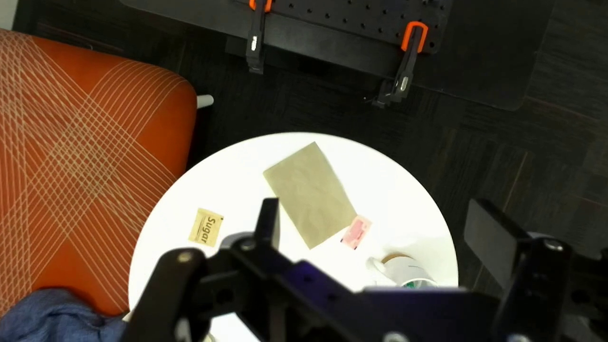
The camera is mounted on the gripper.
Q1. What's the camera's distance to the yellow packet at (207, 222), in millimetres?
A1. about 605 mm

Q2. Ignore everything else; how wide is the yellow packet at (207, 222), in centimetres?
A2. about 4.4 cm

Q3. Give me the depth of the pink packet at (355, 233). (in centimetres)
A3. about 63.3 cm

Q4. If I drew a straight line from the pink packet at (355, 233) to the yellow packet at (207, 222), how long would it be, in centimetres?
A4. about 26.3 cm

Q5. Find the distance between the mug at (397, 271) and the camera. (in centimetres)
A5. about 56.1 cm

